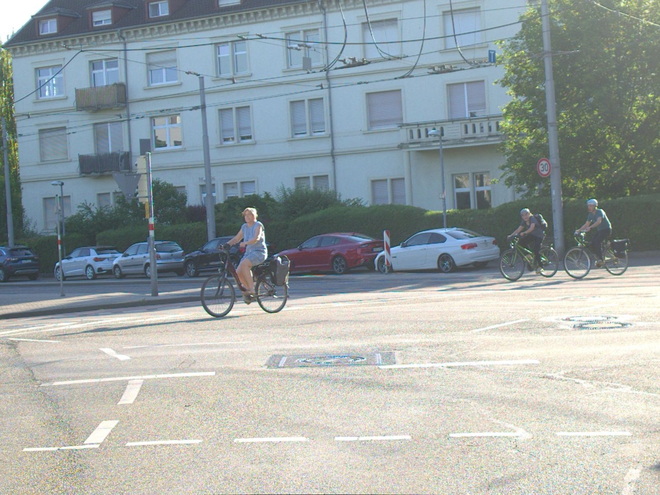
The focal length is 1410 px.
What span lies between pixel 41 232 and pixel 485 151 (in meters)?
24.3

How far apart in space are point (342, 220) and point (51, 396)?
1631 inches

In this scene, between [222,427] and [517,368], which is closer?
[222,427]

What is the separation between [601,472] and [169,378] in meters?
5.82

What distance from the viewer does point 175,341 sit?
674 inches

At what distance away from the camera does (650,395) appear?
1136 cm

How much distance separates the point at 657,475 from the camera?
8.11m

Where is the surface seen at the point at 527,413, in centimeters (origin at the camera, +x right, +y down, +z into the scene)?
(146, 122, 1045)

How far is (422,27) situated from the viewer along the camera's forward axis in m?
69.4

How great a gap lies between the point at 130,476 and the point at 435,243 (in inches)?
1474

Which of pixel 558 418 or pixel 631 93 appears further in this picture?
pixel 631 93

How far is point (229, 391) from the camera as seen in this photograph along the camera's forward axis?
39.6ft

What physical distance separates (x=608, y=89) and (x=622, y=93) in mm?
686

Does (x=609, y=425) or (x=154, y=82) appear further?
(x=154, y=82)

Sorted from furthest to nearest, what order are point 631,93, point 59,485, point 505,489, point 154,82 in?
point 154,82 → point 631,93 → point 59,485 → point 505,489

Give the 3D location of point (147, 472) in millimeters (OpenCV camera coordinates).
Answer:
(-1100, 1345, 8518)

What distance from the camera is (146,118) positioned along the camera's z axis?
7783cm

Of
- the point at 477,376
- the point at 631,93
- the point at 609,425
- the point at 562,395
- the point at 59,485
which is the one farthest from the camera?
the point at 631,93

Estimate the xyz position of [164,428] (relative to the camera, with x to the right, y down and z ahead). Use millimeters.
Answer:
(-1186, 1291, 10145)

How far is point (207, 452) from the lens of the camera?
29.5ft

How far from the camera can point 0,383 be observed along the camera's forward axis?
541 inches

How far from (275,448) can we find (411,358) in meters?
5.37

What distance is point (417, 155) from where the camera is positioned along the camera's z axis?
68001mm
